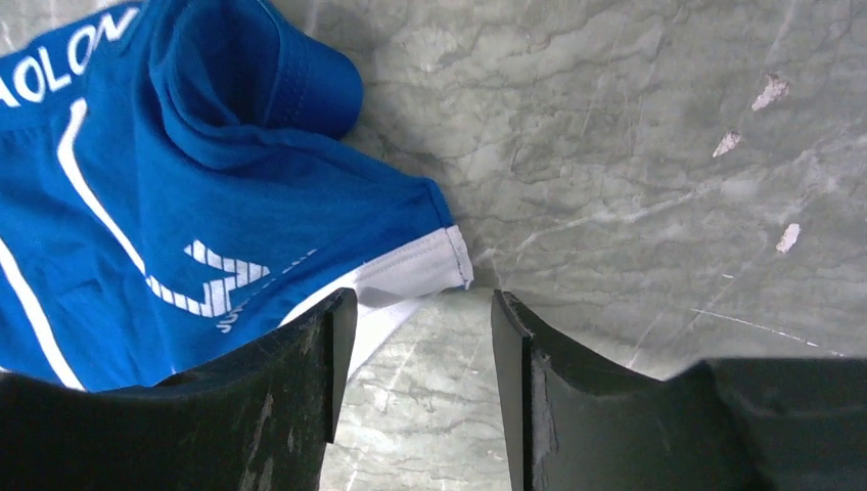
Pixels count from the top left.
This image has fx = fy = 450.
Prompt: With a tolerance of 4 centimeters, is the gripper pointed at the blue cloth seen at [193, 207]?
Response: Nope

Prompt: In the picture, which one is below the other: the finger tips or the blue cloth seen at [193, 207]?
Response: The finger tips

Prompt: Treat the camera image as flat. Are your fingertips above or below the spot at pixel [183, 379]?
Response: Above

